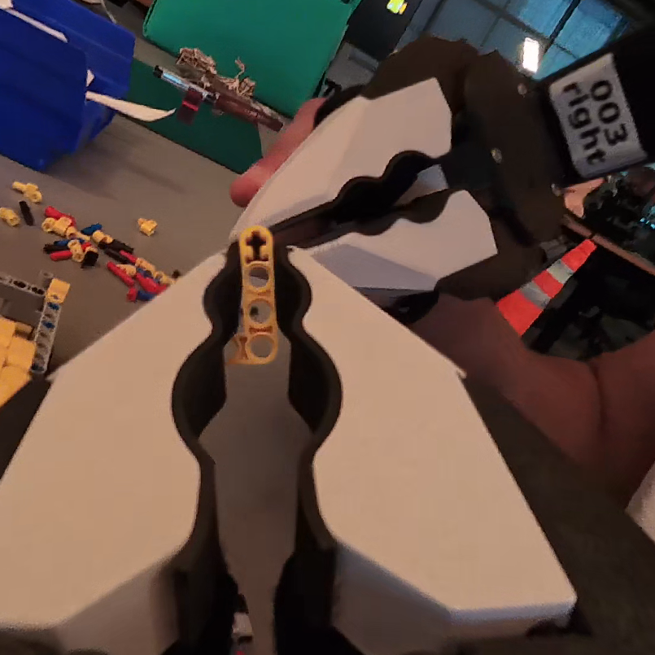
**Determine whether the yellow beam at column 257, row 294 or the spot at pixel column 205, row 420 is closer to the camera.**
spot at pixel column 205, row 420

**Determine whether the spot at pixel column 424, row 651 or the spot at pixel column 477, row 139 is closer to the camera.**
spot at pixel column 424, row 651

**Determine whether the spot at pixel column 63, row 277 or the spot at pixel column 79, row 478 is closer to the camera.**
spot at pixel column 79, row 478

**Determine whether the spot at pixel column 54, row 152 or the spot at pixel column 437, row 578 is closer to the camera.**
spot at pixel column 437, row 578

